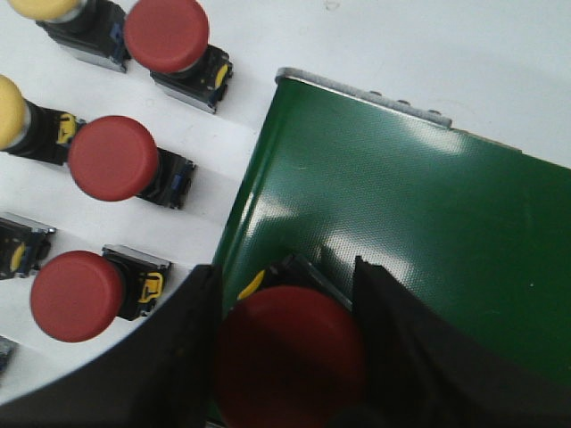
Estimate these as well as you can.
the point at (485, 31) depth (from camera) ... 27cm.
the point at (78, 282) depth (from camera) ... 18cm.
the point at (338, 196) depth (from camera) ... 19cm.
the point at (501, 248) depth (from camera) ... 19cm.
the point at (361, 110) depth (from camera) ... 19cm.
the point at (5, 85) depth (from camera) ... 19cm.
